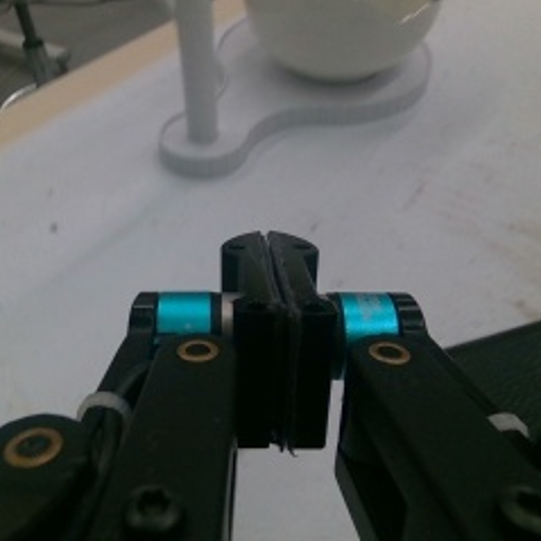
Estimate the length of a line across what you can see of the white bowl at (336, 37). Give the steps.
Actual size ≈ 10.8 cm
Edge pixels: (259, 39), (422, 39)
Size in pixels = 422 - 259 = 163 px
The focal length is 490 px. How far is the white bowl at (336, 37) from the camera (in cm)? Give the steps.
Depth = focal length × actual size / size in pixels = 490 × 10.8 / 163 = 32.5 cm
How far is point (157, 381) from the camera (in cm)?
6.9
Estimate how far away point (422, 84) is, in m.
0.36
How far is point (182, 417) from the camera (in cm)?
6.2
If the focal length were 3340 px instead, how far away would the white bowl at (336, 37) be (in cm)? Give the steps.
Depth = focal length × actual size / size in pixels = 3340 × 10.8 / 163 = 221.3 cm
